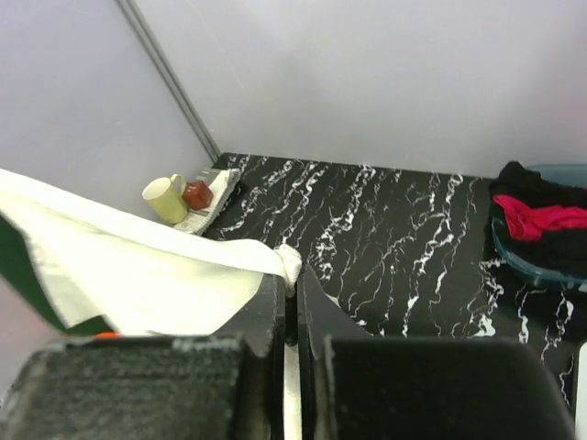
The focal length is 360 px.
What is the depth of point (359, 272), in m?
0.732
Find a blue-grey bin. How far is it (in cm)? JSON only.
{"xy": [541, 266], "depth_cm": 54.6}
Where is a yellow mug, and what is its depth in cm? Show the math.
Location: (165, 198)
Endpoints: (161, 178), (172, 223)
Span in the image = sqrt((172 - 161)^2 + (223 - 178)^2) = 46 px
Physical span: about 12.4 cm
Distance from the camera = focal length * physical span / span in the image = 360 * 12.4 / 46 = 97.0 cm
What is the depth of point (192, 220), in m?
0.986
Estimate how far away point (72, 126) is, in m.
0.817
